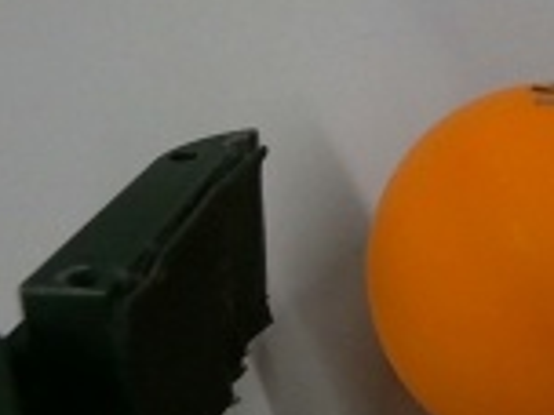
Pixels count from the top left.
Query: How far back from the lens is the spot at [333, 20]?
Result: Approximately 12.7 cm.
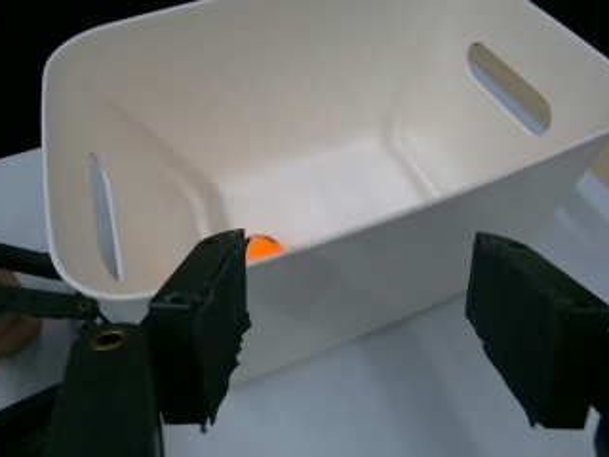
Query: How far back from the lens is the spot at [299, 54]?
Result: Approximately 29.0 cm.
